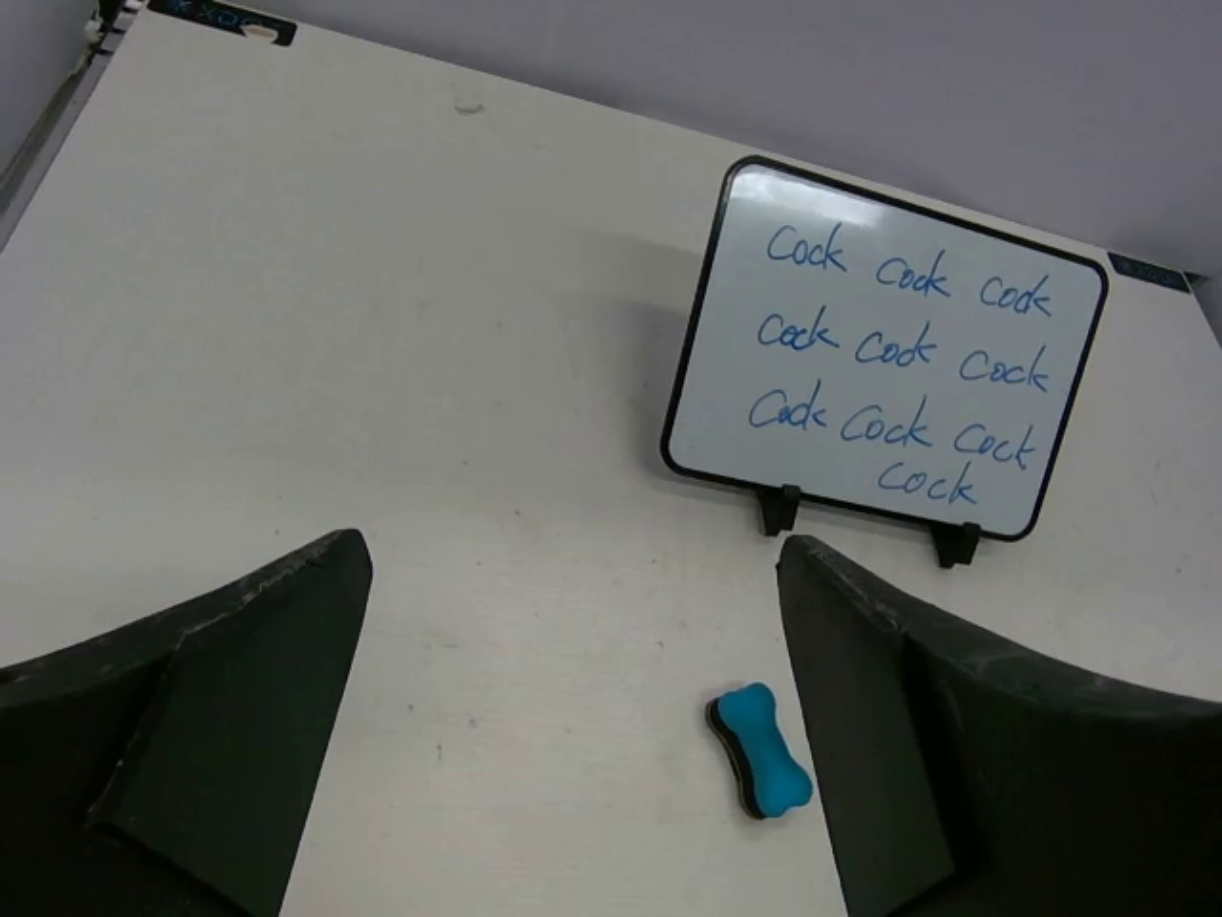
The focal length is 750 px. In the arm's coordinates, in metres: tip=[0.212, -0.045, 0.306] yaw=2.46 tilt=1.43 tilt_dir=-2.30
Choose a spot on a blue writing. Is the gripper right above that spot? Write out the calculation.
Blue writing: at (783, 249)
Where the gripper would land: (418, 772)
Error right in the picture ≈ 0.184 m
Error up in the picture ≈ 0.310 m
Picture right, in the arm's axes = (cos(yaw), sin(yaw)) = (cos(2.46), sin(2.46)) = (-0.777, 0.630)
Picture up, in the arm's axes = (-sin(yaw), cos(yaw)) = (-0.630, -0.777)
Move = error right * picture right + error up * picture up = 0.184 * (-0.777, 0.630) + 0.310 * (-0.630, -0.777) = (-0.338, -0.125) m
Goal = tip + move = (0.212, -0.045) + (-0.338, -0.125) = (-0.126, -0.170) m
Distance to move = sqrt((-0.338)^2 + (-0.125)^2) = 0.360 m
Lined up (within 0.02 m)? 0.360 >= 0.02, so no
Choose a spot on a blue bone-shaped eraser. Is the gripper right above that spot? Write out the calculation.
Blue bone-shaped eraser: at (774, 784)
Where the gripper would land: (418, 772)
Error right in the picture ≈ 0.196 m
Error up in the picture ≈ -0.001 m
Picture right, in the arm's axes = (cos(yaw), sin(yaw)) = (cos(2.46), sin(2.46)) = (-0.777, 0.630)
Picture up, in the arm's axes = (-sin(yaw), cos(yaw)) = (-0.630, -0.777)
Move = error right * picture right + error up * picture up = 0.196 * (-0.777, 0.630) + (-0.001) * (-0.630, -0.777) = (-0.152, 0.124) m
Goal = tip + move = (0.212, -0.045) + (-0.152, 0.124) = (0.060, 0.079) m
Distance to move = sqrt((-0.152)^2 + 0.124^2) = 0.196 m
Lined up (within 0.02 m)? 0.196 >= 0.02, so no
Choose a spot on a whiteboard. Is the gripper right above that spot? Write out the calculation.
Whiteboard: at (884, 348)
Where the gripper would land: (418, 772)
Error right in the picture ≈ 0.271 m
Error up in the picture ≈ 0.270 m
Picture right, in the arm's axes = (cos(yaw), sin(yaw)) = (cos(2.46), sin(2.46)) = (-0.777, 0.630)
Picture up, in the arm's axes = (-sin(yaw), cos(yaw)) = (-0.630, -0.777)
Move = error right * picture right + error up * picture up = 0.271 * (-0.777, 0.630) + 0.270 * (-0.630, -0.777) = (-0.381, -0.039) m
Goal = tip + move = (0.212, -0.045) + (-0.381, -0.039) = (-0.169, -0.084) m
Distance to move = sqrt((-0.381)^2 + (-0.039)^2) = 0.383 m
Lined up (within 0.02 m)? 0.383 >= 0.02, so no
